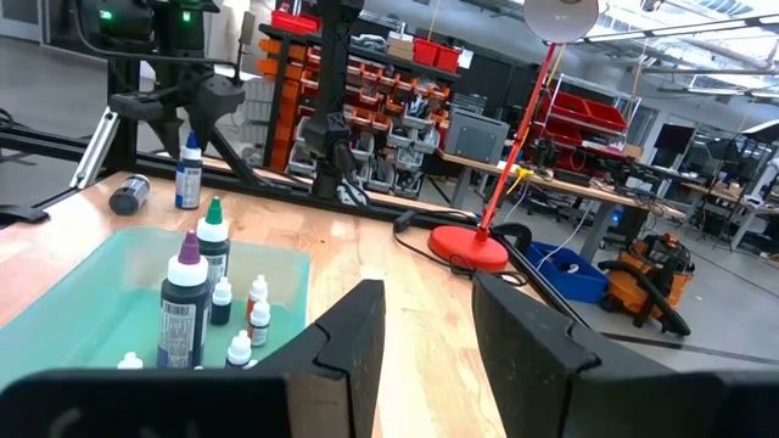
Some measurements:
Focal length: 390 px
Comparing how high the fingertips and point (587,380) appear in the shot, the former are higher.
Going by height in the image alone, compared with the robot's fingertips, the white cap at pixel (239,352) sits lower.
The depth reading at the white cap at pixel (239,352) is 31.2 cm.
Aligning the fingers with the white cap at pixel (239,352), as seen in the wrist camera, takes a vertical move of 15.2 cm down.
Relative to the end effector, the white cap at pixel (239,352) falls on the left.
